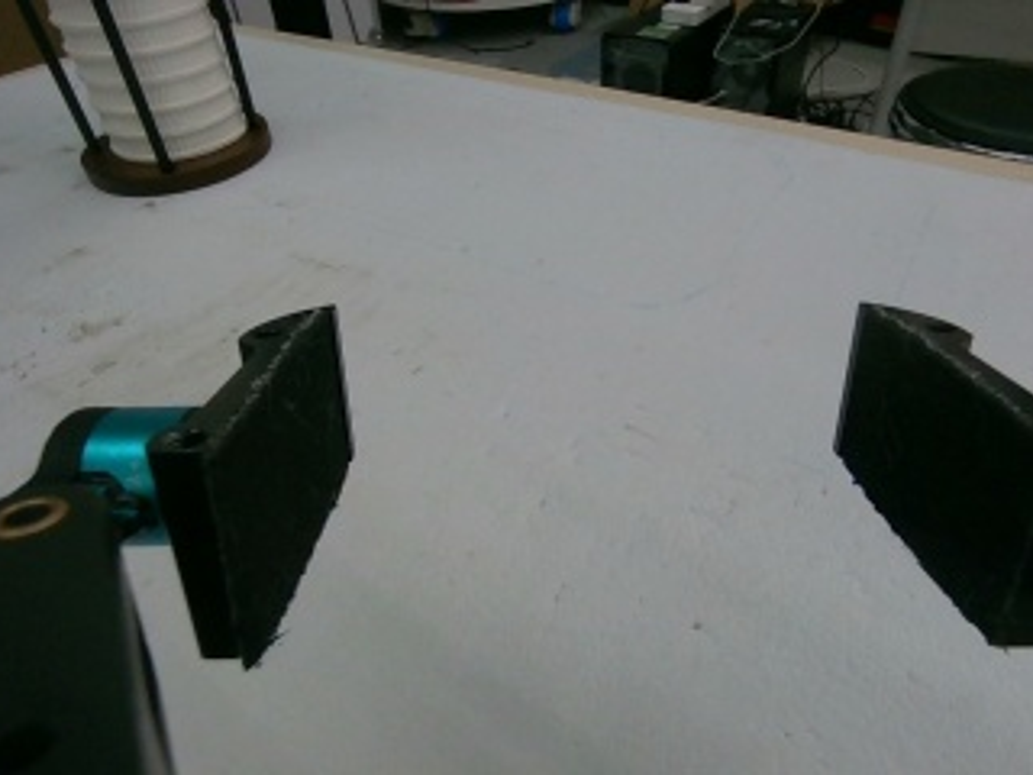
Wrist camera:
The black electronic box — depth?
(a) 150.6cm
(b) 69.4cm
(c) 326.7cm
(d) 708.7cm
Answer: a
